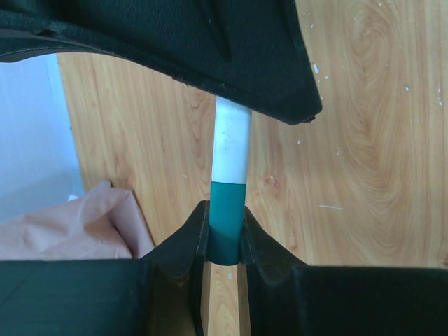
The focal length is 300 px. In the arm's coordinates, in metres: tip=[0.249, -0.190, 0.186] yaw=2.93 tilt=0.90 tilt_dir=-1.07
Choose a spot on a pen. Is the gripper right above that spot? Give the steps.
Pen: at (232, 143)
Where the gripper would land: (344, 159)
Offset right in the image ≈ 0.025 m, after correcting for the viewing angle (in raw pixels, the point is left of the landing spot)
Offset up in the image ≈ 0.037 m
Image right, in the arm's axes = (cos(yaw), sin(yaw)) = (cos(2.93), sin(2.93)) = (-0.978, 0.210)
Image up, in the arm's axes = (-sin(yaw), cos(yaw)) = (-0.210, -0.978)
Move = offset right * image right + offset up * image up = 0.025 * (-0.978, 0.210) + 0.037 * (-0.210, -0.978) = (-0.032, -0.031) m
Goal = tip + move = (0.249, -0.190) + (-0.032, -0.031) = (0.217, -0.221) m
Length of the move = sqrt((-0.032)^2 + (-0.031)^2) = 0.045 m
Lined up (within 0.02 m)? 0.045 >= 0.02, so no
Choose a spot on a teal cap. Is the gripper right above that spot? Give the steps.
Teal cap: at (227, 220)
Where the gripper would land: (344, 159)
Offset right in the image ≈ 0.026 m, after correcting for the viewing angle (in raw pixels, the point is left of the landing spot)
Offset up in the image ≈ 0.011 m, after correcting for the viewing angle (in raw pixels, the point is below the landing spot)
Image right, in the arm's axes = (cos(yaw), sin(yaw)) = (cos(2.93), sin(2.93)) = (-0.978, 0.210)
Image up, in the arm's axes = (-sin(yaw), cos(yaw)) = (-0.210, -0.978)
Move = offset right * image right + offset up * image up = 0.026 * (-0.978, 0.210) + 0.011 * (-0.210, -0.978) = (-0.028, -0.005) m
Goal = tip + move = (0.249, -0.190) + (-0.028, -0.005) = (0.221, -0.195) m
Length of the move = sqrt((-0.028)^2 + (-0.005)^2) = 0.028 m
Lined up (within 0.02 m)? 0.028 >= 0.02, so no
